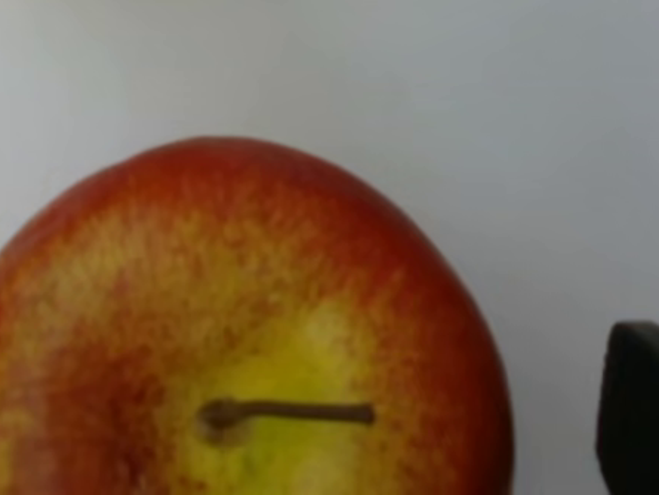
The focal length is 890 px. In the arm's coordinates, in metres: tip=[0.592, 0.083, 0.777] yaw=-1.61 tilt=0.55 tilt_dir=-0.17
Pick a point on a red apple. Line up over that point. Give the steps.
Red apple: pixel (216, 334)
Spot straight below the gripper: (255, 374)
Gap right in the picture ≈ -0.006 m
Gap up in the picture ≈ 0.006 m
Picture right, in the arm's axes = (cos(yaw), sin(yaw)) = (cos(-1.61), sin(-1.61)) = (-0.039, -0.999)
Picture up, in the arm's axes = (-sin(yaw), cos(yaw)) = (0.999, -0.039)
Move = gap right · picture right + gap up · picture up = -0.006 · (-0.039, -0.999) + 0.006 · (0.999, -0.039) = (0.006, 0.006) m
New position = tip + move = (0.592, 0.083) + (0.006, 0.006) = (0.598, 0.089) m
Length of the move = √(0.006² + 0.006²) = 0.008 m
Already lined up (within 0.02 m)? 0.008 < 0.02, so yes
